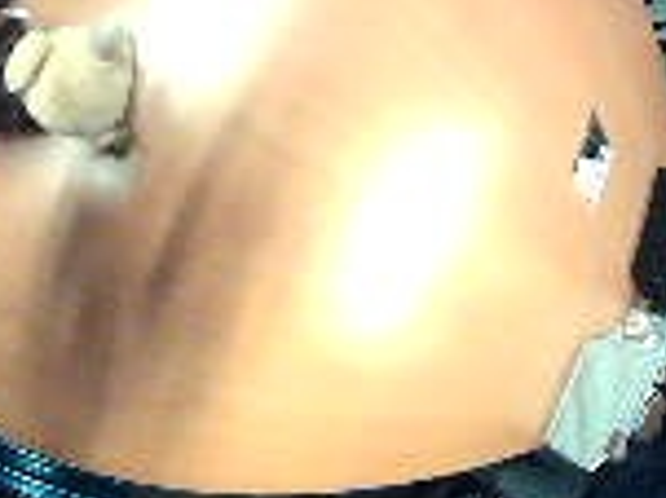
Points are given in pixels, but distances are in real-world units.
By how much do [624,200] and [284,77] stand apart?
0.871m

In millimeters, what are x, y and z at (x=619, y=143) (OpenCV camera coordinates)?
(667, -251, 567)

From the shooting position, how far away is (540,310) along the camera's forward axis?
21.39 inches

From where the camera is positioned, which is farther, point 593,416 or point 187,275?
point 593,416

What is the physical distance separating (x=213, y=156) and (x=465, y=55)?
1.019 feet

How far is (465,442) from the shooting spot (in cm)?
54.0

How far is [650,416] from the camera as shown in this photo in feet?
3.927

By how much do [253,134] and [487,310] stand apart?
0.410 metres

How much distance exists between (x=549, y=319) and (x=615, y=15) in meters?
0.738

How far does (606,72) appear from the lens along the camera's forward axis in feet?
1.602

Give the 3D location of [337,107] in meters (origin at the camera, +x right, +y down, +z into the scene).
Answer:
(0.001, -0.134, 0.300)

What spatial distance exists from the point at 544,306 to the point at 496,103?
40.5 centimetres

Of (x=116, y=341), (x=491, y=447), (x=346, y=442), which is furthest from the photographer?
(x=491, y=447)

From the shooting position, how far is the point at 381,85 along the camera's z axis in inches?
12.22

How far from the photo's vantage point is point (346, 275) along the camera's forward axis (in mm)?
350

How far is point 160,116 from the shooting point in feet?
0.800

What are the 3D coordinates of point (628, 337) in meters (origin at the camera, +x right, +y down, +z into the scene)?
(0.964, 0.317, 0.802)

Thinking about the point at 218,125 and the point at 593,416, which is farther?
the point at 593,416

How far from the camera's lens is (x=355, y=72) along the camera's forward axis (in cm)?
29.6

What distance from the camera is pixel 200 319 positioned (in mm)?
298

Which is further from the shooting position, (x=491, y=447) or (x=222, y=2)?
(x=491, y=447)

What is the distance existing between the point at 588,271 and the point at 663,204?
0.490m

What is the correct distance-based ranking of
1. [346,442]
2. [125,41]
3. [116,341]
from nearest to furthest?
[125,41]
[116,341]
[346,442]
